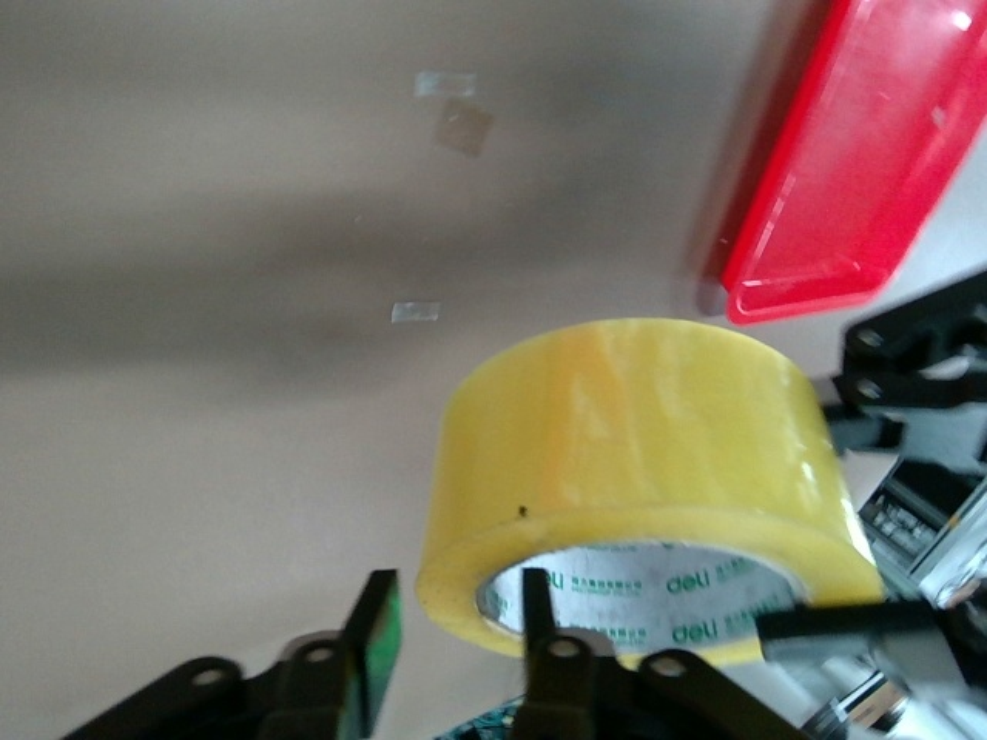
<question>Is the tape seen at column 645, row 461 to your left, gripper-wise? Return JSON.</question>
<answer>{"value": false}</answer>
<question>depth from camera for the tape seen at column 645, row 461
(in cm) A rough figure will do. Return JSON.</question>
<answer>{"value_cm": 17}</answer>
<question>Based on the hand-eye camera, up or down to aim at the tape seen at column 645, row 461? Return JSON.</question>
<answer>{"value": "up"}</answer>
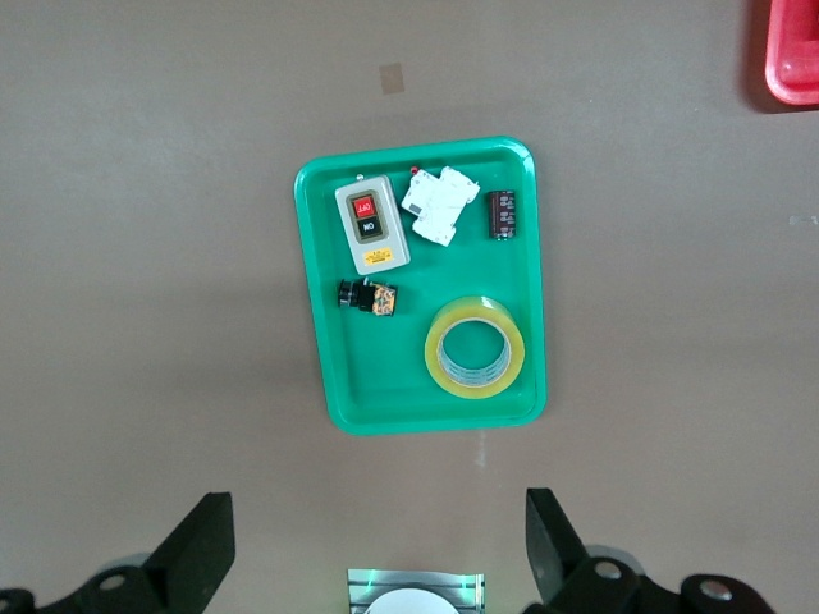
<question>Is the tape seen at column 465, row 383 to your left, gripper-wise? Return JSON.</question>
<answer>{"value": false}</answer>
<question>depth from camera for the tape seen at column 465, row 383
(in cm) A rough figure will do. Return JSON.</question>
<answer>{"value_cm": 57}</answer>
